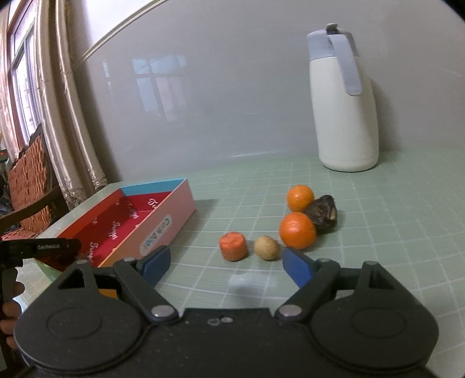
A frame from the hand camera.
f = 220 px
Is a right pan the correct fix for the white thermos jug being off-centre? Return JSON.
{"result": "yes"}

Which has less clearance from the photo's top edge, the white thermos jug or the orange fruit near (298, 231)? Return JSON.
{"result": "the white thermos jug"}

